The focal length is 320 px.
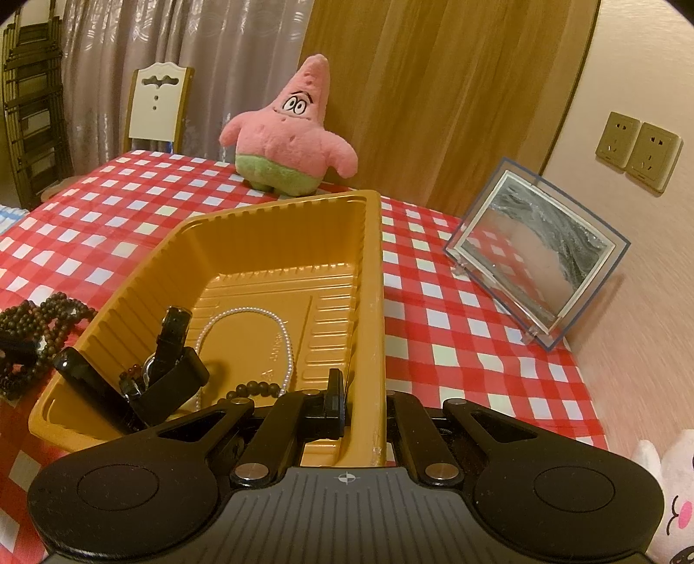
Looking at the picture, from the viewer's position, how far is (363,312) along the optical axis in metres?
0.140

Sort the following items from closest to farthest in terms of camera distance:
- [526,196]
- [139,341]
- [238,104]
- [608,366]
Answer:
[139,341], [608,366], [526,196], [238,104]

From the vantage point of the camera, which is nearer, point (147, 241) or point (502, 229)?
point (147, 241)

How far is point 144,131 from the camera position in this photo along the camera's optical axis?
1214 millimetres

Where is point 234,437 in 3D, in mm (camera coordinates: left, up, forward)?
(27, -33, 70)

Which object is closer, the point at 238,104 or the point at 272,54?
the point at 272,54

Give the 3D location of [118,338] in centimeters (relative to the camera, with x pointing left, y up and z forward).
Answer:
(17.1, -2.9, 19.8)

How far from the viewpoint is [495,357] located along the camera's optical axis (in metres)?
0.328

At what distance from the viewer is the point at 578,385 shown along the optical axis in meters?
0.320

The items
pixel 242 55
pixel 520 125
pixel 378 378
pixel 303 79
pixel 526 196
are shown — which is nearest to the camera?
pixel 378 378

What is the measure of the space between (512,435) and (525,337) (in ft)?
1.136

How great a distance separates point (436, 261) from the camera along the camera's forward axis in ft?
1.497

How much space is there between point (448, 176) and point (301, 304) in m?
0.451

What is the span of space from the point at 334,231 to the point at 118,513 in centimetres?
28.5

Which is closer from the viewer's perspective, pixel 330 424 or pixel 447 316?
pixel 330 424

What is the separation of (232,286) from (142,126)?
151.3 centimetres

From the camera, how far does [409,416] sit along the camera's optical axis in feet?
0.264

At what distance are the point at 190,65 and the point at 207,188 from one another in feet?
3.893

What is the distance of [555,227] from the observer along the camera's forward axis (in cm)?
34.0

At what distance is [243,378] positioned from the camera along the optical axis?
20.6 cm

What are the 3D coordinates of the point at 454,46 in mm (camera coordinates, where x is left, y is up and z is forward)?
(-187, 438, 408)

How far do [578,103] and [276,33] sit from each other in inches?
50.09

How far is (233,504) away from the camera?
44 millimetres
